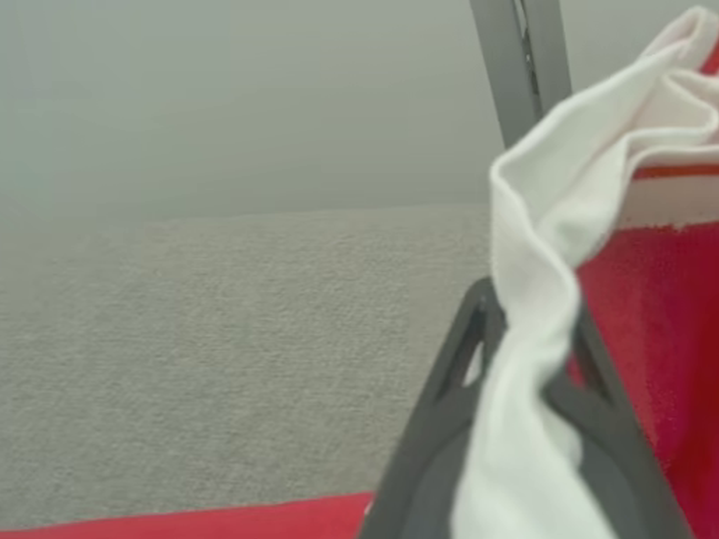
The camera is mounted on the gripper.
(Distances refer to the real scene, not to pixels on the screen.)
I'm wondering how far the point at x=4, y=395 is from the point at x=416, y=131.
41.7 centimeters
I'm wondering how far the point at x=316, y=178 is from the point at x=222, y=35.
16.4 centimeters
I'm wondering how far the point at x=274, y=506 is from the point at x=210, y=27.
55.4 centimeters
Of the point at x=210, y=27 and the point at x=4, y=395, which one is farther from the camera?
the point at x=210, y=27
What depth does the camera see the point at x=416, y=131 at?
67.3 centimeters
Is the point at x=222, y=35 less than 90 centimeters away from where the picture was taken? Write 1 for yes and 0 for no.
1
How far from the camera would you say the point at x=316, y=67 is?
66.7 centimeters
